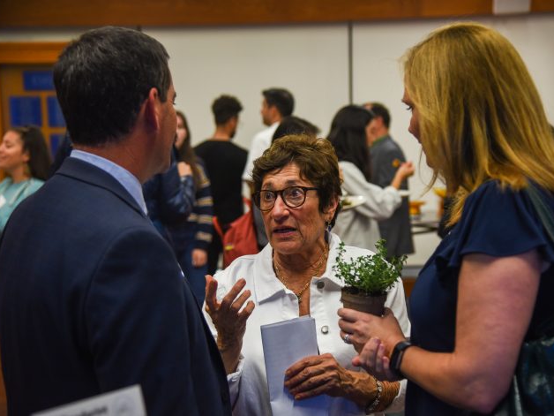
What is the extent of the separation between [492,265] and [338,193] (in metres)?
1.08

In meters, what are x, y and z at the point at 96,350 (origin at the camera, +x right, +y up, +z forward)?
(-0.29, -0.23, 1.14)

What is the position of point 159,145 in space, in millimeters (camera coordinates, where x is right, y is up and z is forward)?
(-224, 119, 1330)

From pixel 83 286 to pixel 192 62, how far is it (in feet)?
23.1

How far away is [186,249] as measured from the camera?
174 inches

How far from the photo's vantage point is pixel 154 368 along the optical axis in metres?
1.15

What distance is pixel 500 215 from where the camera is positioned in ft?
4.02

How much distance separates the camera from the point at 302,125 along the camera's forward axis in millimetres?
3465

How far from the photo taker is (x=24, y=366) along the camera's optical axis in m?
1.20

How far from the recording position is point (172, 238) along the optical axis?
14.1 ft

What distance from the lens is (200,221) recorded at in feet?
14.8

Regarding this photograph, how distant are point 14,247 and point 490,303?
0.83 m

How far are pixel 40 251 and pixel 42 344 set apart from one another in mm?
156

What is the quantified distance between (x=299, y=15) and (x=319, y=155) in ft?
19.0

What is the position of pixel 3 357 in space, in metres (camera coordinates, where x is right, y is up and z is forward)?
(-0.50, -0.27, 1.28)

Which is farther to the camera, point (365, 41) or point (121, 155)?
point (365, 41)

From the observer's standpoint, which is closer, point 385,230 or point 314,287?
point 314,287

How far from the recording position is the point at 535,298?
3.94 ft

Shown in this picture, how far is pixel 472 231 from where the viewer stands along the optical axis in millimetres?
1238

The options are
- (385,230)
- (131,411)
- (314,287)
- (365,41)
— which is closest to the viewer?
(131,411)

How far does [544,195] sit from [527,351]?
0.28 metres

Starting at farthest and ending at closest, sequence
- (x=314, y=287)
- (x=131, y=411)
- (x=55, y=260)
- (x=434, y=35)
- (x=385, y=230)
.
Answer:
(x=385, y=230) → (x=314, y=287) → (x=434, y=35) → (x=55, y=260) → (x=131, y=411)

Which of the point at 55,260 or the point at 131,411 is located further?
the point at 55,260
